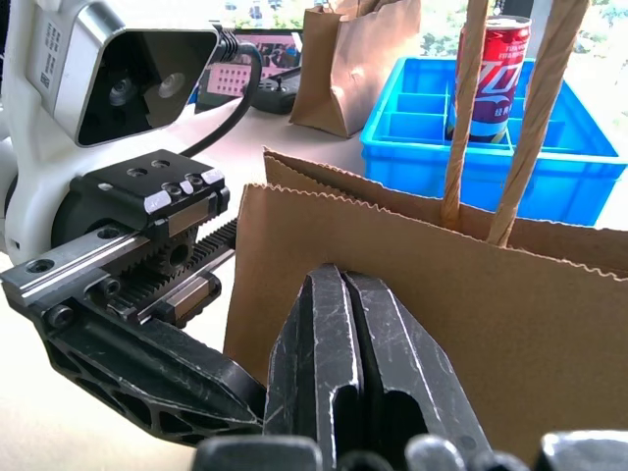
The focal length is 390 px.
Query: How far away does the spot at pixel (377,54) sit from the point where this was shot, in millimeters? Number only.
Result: 531
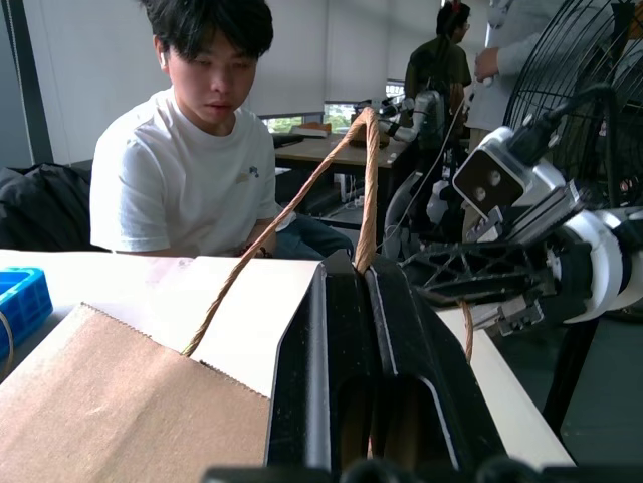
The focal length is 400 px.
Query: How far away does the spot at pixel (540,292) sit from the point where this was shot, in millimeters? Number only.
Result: 200
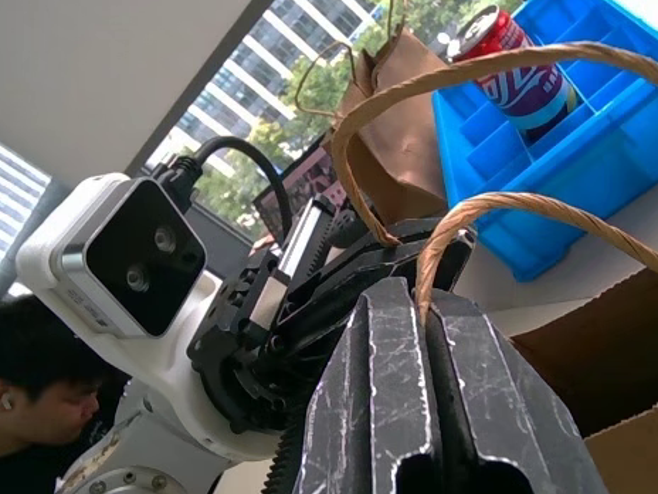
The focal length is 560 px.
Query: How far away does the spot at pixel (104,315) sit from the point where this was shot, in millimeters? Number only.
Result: 182
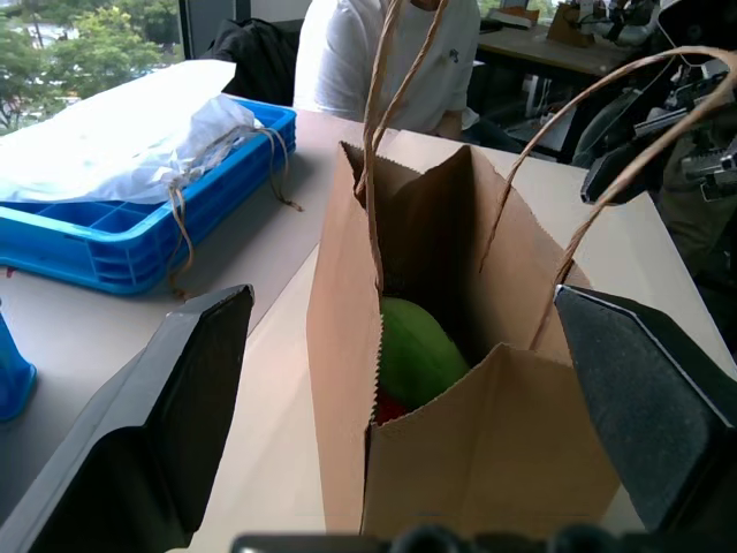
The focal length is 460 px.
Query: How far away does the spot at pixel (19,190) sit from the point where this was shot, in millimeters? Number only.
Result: 390
